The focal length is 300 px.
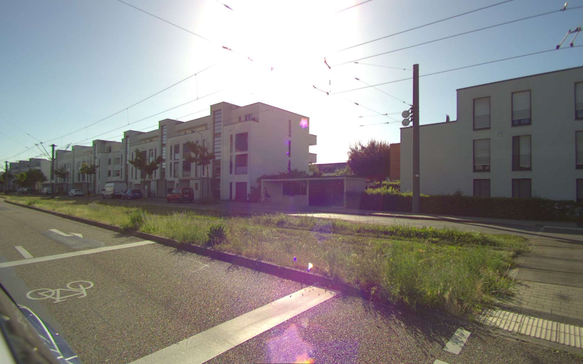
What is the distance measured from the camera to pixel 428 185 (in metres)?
23.8

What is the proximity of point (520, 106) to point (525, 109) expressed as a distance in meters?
0.38

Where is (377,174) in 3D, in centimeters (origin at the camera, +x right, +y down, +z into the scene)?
(888, -58, 2984)

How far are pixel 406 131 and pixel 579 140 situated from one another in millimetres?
10482

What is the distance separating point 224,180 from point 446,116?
27.1 meters

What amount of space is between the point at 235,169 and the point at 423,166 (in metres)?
23.4

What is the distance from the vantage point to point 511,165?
20369 millimetres

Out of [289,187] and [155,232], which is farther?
[289,187]

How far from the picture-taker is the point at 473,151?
22.0 m

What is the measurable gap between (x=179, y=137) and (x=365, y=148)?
3098 cm

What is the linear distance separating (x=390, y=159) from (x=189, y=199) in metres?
21.7

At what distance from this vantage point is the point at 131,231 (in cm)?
937

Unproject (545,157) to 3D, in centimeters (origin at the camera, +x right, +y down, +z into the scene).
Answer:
(1640, -143, 1925)

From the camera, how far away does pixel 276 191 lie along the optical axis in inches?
1320

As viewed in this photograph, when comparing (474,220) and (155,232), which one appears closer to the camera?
(155,232)

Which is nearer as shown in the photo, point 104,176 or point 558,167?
point 558,167

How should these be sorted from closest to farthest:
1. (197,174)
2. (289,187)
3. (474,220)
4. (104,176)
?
1. (474,220)
2. (289,187)
3. (197,174)
4. (104,176)

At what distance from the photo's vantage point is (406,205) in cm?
2126

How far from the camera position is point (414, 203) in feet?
67.0

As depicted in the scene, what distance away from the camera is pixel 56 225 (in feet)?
39.4

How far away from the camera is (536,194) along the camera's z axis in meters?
19.5

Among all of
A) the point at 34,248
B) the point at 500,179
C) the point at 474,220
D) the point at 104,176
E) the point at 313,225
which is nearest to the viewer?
the point at 34,248

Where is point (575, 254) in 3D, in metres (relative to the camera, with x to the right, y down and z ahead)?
(6.89, 1.70, 7.23)
